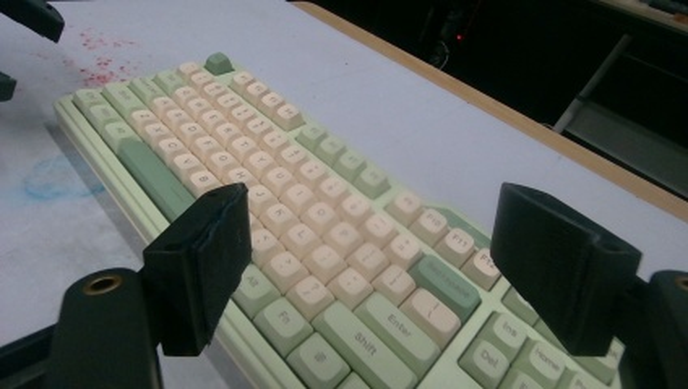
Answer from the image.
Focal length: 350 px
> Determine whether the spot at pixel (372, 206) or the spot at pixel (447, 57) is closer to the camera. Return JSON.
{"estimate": "spot at pixel (372, 206)"}
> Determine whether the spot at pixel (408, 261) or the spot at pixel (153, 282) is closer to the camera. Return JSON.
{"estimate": "spot at pixel (153, 282)"}
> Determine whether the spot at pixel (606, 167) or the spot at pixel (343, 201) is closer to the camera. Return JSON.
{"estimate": "spot at pixel (343, 201)"}
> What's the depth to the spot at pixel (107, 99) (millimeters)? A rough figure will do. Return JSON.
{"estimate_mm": 252}
